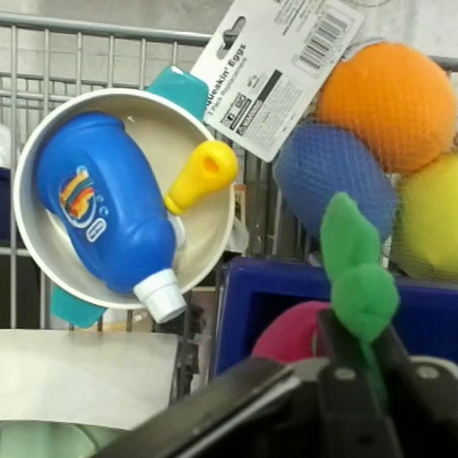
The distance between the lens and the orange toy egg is 336 millimeters.
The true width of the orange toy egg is 82 millimeters.
